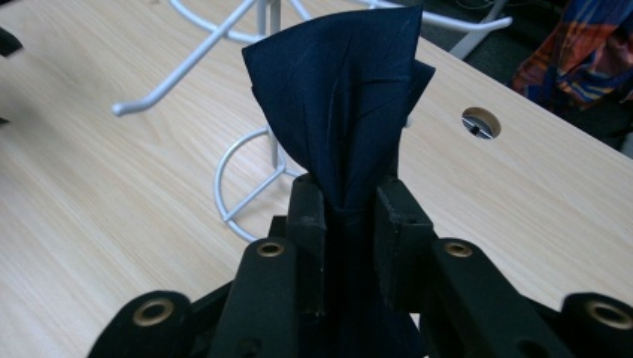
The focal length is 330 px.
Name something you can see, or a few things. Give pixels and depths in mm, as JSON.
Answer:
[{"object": "dark navy cloth", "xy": [339, 112], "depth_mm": 89}]

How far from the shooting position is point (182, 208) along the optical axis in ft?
0.996

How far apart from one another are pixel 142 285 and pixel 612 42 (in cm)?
96.6

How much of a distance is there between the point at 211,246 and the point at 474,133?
324 mm

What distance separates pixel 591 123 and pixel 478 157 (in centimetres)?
130.4

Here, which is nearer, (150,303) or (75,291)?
(150,303)

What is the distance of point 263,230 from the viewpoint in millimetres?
303

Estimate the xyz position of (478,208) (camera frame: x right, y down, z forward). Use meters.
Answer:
(0.170, 0.031, 0.337)

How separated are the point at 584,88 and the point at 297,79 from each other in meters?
0.924

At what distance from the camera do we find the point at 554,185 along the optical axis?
0.362 m

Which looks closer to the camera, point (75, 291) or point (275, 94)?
point (275, 94)

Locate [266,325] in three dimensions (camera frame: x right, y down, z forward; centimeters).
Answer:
(-0.8, 2.3, 5.1)

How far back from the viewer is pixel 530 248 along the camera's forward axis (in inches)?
12.73

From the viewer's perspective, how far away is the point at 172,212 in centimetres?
30.1

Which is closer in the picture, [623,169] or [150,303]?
[150,303]

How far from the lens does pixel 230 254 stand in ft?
0.948

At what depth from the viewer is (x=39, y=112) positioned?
335mm

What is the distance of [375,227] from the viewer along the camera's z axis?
0.092 metres
